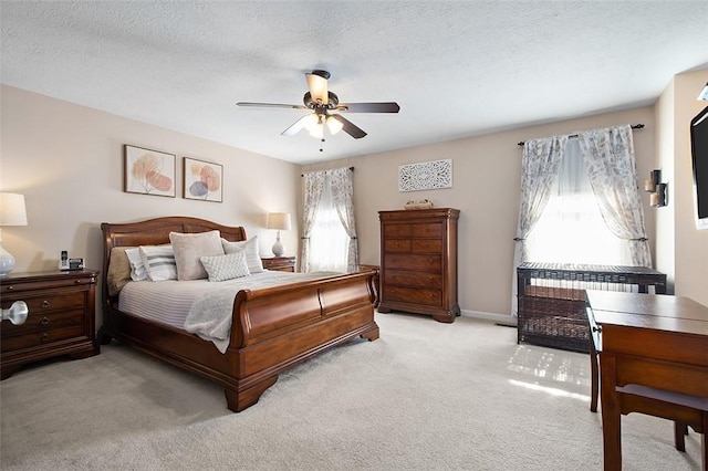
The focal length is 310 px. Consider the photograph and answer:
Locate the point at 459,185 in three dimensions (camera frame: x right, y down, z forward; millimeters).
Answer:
(1546, -737, 4590)

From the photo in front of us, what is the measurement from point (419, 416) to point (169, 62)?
3289mm

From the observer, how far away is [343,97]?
3232 millimetres

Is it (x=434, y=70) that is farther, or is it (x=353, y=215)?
(x=353, y=215)

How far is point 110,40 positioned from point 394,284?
398 cm

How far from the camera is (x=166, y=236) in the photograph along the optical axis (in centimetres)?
405

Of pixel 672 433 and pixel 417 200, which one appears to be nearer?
pixel 672 433

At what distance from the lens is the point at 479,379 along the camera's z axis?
2545 mm

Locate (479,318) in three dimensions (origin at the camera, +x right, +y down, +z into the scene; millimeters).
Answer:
(1763, 1173, 4402)

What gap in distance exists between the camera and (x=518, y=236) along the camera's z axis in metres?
4.05

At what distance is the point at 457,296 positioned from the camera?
4621mm

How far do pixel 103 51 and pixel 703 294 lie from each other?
5180 mm

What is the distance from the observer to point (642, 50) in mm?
2396

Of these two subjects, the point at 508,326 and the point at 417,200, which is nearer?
the point at 508,326

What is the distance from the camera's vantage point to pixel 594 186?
11.8ft

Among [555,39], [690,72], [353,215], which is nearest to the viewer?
[555,39]

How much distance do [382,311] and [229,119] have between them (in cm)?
335

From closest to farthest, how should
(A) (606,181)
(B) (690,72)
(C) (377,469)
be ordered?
(C) (377,469)
(B) (690,72)
(A) (606,181)

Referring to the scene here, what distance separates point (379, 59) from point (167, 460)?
9.78ft

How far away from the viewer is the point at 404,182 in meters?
5.06

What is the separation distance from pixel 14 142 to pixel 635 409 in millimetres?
5038

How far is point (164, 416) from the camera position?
2.03 m

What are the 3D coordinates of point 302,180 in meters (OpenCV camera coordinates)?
(-1.01, -1.08, 6.16)
